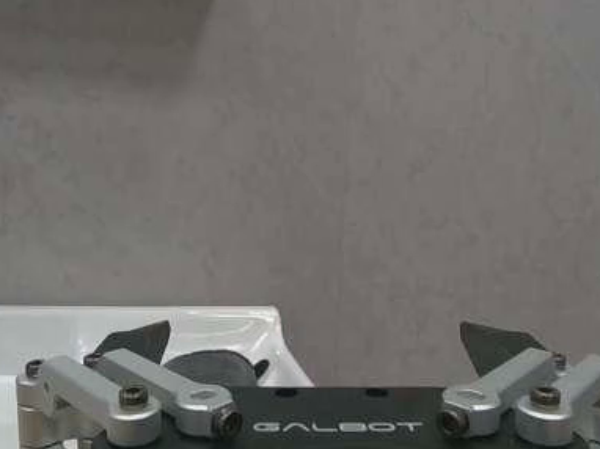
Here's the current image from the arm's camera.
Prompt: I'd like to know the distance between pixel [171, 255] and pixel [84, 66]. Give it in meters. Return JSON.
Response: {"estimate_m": 0.226}

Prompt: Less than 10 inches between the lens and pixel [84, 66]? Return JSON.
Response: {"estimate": false}

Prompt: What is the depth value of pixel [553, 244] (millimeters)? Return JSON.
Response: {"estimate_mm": 817}

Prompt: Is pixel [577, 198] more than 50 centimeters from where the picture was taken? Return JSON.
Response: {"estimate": true}

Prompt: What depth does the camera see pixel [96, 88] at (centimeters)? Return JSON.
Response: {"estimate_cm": 64.5}

